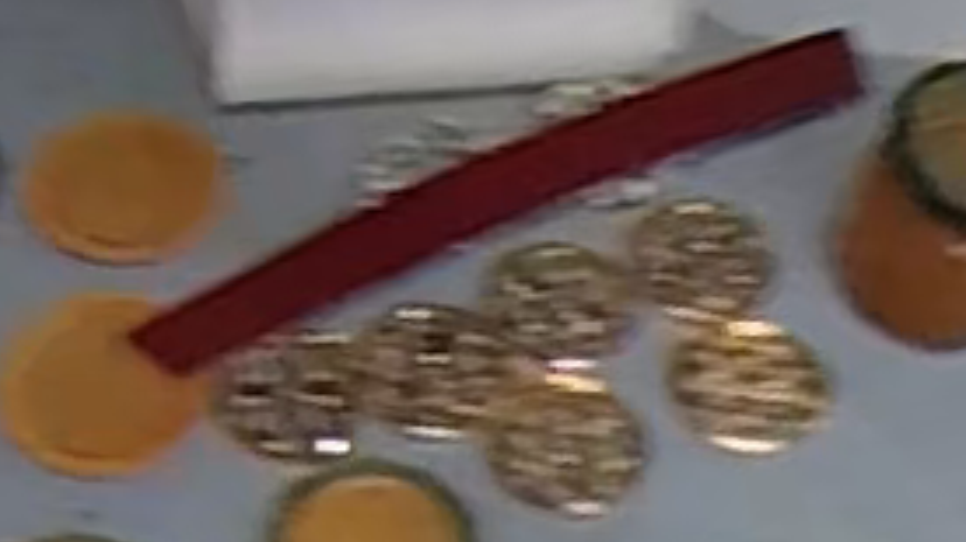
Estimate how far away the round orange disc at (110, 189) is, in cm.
63.1
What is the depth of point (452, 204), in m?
0.632
